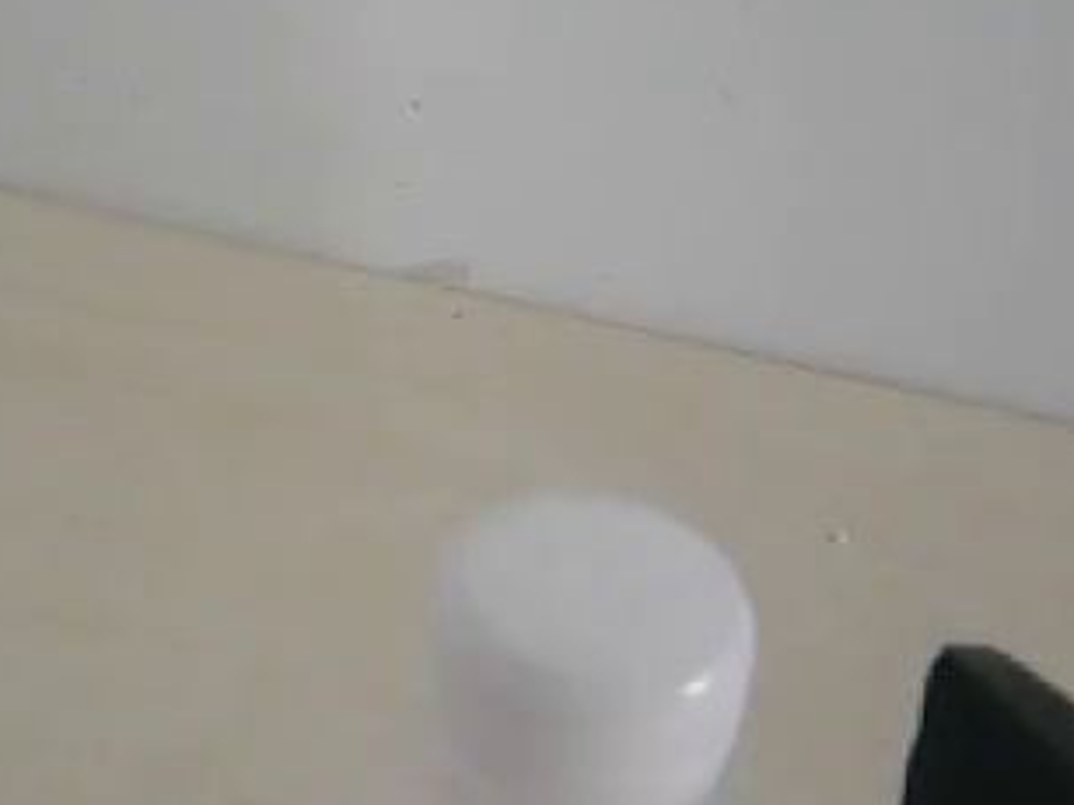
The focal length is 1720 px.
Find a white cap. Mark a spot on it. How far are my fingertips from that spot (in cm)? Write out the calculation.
Where the fingertips would meet: pixel (410, 760), depth: about 12.0 cm
White cap: pixel (589, 628), depth: about 16.0 cm
Ahead = object depth - fingertip depth = 16.0 - 12.0 = 4.0 cm
Right of the fingertips: about 1.6 cm
Down from the fingertips: about -0.2 cm
Straight-line distance = sqrt(ahead^2 + right^2 + down^2) = sqrt(4.0^2 + 1.6^2 + (-0.2)^2) = 4.3 cm
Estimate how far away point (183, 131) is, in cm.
59.9
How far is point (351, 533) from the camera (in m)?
0.484
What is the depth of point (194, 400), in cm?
53.4
